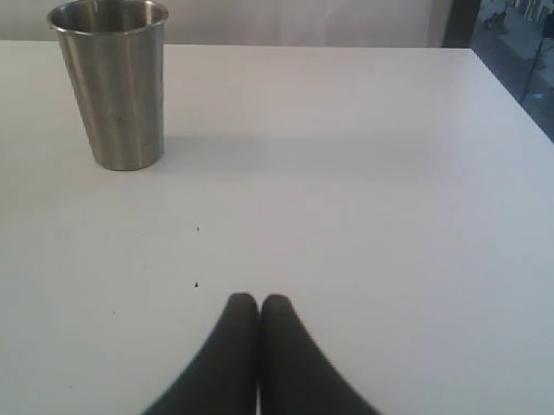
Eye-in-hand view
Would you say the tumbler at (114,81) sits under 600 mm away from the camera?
Yep.

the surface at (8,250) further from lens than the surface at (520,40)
Nope.

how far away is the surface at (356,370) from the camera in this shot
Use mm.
295 mm.

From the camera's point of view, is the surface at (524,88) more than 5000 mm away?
Nope.

